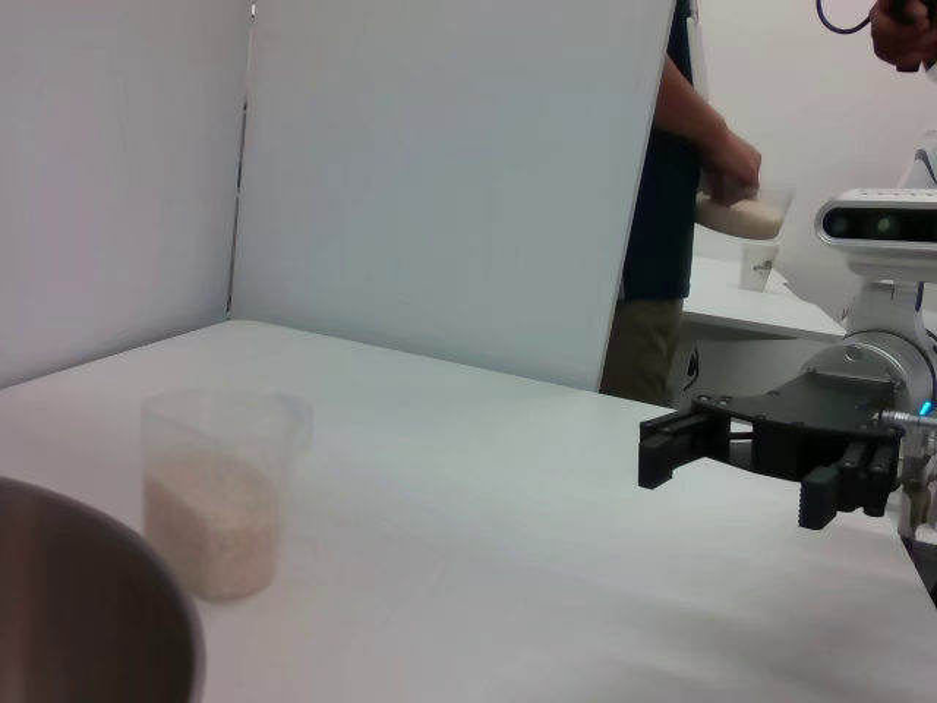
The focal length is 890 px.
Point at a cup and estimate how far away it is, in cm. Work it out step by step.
Position in the image: (221, 491)
Opposite edges: (142, 492), (289, 492)
Apparent size = 289 − 142 = 147 px
Actual size ≈ 6.0 cm
Distance = focal length × actual size ÷ apparent size = 890 × 6.0 ÷ 147 = 36.3 cm
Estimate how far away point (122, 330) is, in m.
0.736
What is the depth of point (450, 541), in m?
0.475
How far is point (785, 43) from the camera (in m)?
2.028
